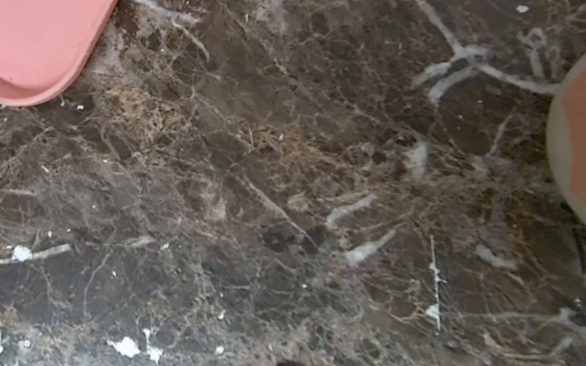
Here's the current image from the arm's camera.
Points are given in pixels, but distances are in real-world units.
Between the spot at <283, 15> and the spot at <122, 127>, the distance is 0.090 m.
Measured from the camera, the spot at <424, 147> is 0.234 m away.
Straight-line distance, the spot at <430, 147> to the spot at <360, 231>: 0.045 m.
